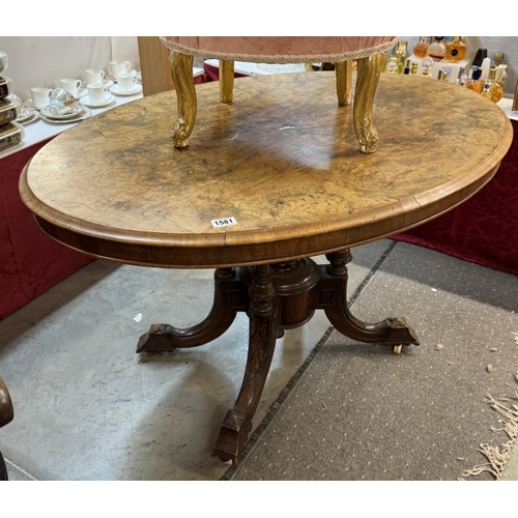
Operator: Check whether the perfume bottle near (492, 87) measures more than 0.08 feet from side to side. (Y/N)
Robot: Y
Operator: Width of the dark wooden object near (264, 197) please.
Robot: 3.5 feet
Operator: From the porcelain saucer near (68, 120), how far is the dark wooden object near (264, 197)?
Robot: 3.8 feet
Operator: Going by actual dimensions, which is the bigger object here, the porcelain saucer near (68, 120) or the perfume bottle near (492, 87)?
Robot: The porcelain saucer
